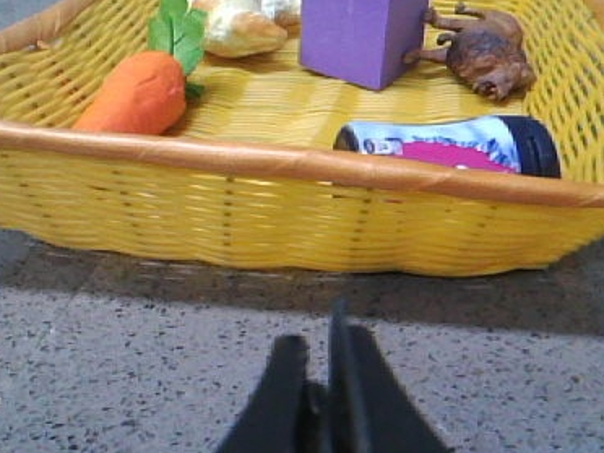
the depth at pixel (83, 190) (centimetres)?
Around 27.3 cm

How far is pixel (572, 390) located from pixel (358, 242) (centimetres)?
Around 8.3 cm

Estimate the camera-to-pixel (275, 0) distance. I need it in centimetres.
Around 52.1 cm

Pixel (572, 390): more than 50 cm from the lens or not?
No

